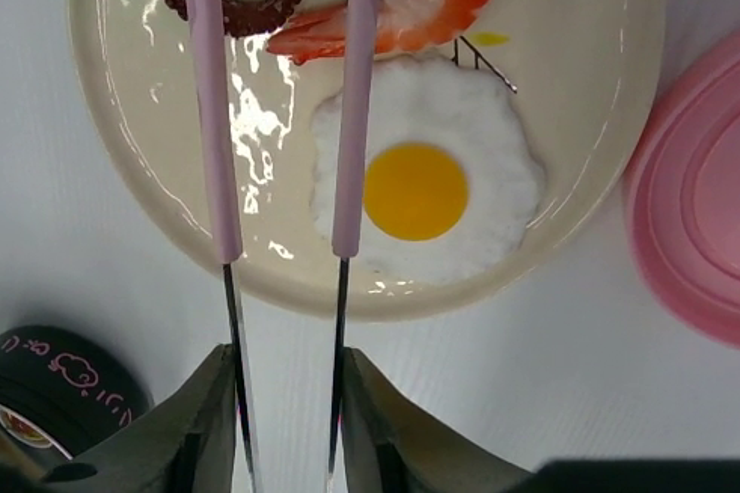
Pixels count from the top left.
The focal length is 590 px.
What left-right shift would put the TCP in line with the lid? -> 13.9 cm to the right
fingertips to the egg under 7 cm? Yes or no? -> No
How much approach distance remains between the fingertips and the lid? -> 7.2 cm
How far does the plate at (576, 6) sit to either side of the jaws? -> 8.9 cm to the right
